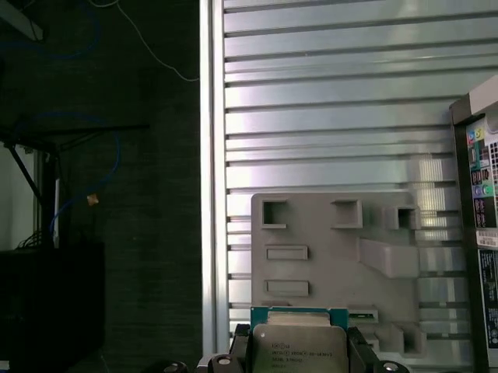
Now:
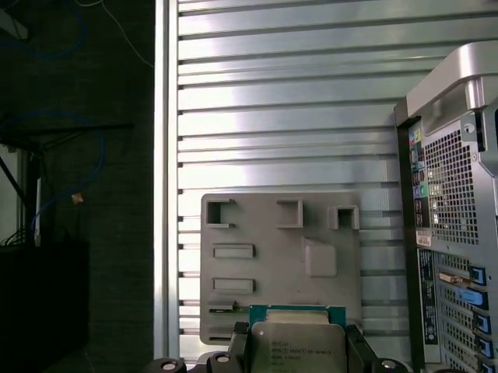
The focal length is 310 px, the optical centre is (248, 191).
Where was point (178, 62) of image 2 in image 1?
[224, 59]
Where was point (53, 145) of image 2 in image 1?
[68, 146]
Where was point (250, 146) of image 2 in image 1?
[300, 145]
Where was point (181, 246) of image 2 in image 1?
[229, 247]
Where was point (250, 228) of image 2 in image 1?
[304, 228]
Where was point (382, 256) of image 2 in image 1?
[438, 257]
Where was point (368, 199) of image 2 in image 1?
[422, 198]
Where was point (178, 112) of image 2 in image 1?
[225, 110]
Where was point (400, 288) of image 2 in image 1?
[457, 290]
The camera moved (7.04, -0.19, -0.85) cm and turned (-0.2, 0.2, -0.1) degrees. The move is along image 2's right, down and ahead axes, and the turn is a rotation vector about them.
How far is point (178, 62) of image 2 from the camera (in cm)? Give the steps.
Same point in image 1: (224, 59)
Lens distortion: small
With the camera's turn undone = (224, 59) rotated by (0.2, -0.2, 0.1) degrees = (223, 58)
Shift in x = 223 - 178 = 45 px
Pixels from centre = 223 - 248 = -25 px
Depth = (focal length * move right - pixels from centre * move ahead) / shift = (310 * 7.04 - (-25) * (-0.85)) / 45 = (2182.4 - 21.25) / 45 = 2161.15 / 45 = 48.0 cm
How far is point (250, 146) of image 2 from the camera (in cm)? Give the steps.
Same point in image 1: (300, 145)
Lens distortion: small
With the camera's turn undone = (300, 145) rotated by (0.2, -0.2, 0.1) degrees = (299, 144)
Shift in x = 299 - 250 = 49 px
Pixels from centre = 299 - 248 = 51 px
Depth = (focal length * move right - pixels from centre * move ahead) / shift = (310 * 7.04 - 51 * (-0.85)) / 49 = (2182.4 - (-43.35)) / 49 = 2225.75 / 49 = 45.4 cm
